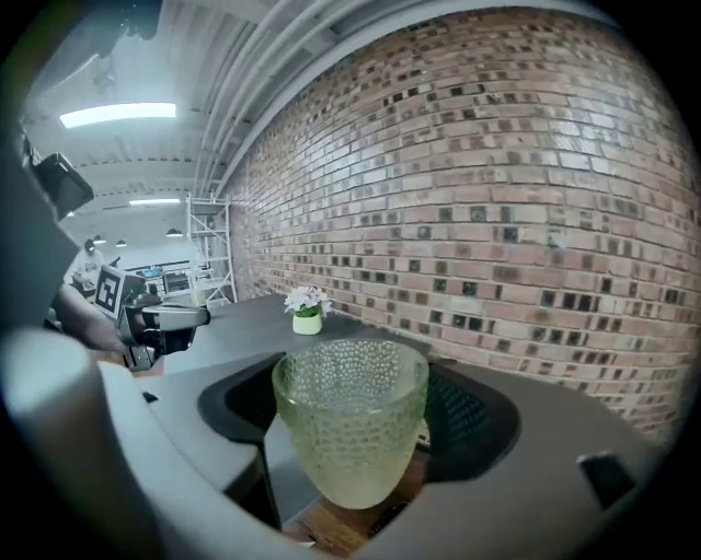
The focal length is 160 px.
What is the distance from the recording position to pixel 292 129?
0.932 m

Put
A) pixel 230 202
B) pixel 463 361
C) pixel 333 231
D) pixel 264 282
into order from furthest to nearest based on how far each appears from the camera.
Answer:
pixel 230 202, pixel 264 282, pixel 333 231, pixel 463 361

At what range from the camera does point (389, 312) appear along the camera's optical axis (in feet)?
2.254

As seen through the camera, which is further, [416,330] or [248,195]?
[248,195]

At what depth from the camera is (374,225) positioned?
2.196ft

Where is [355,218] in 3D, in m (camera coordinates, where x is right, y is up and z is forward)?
(0.022, 0.260, 0.722)

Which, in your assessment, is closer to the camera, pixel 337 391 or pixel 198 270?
pixel 337 391

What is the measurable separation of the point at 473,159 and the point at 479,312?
503mm

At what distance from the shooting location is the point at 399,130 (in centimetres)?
51.8

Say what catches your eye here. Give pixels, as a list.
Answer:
- pale green dimpled glass cup [352,438]

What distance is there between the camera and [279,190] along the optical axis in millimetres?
1109

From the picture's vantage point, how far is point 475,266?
0.454 metres

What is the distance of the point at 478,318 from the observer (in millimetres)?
465

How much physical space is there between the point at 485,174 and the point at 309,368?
2.128 ft

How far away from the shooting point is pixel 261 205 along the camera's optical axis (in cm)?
135.3

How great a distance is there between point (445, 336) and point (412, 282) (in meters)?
0.238

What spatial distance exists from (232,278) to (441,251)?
111.98 inches

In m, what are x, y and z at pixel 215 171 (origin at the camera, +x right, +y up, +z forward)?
(-2.756, 2.135, 2.466)
